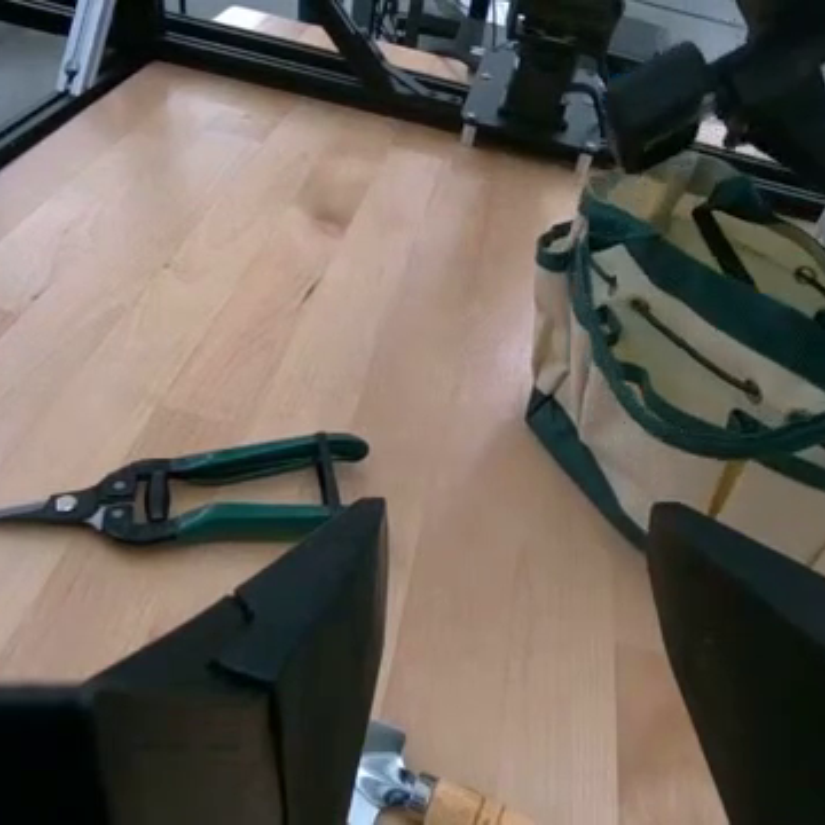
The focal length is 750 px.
> Which direction, left or right, aligns the end effector with the bag seen at (743,397)? Answer in a sentence.
With the gripper as reference, the bag seen at (743,397) sits to the right.
> How far ahead, along the approach direction, is the bag seen at (743,397) from the gripper fingers, in mm? Answer in a sentence.
Measured along the approach axis, the fingertips are short of the bag seen at (743,397) by 166mm.
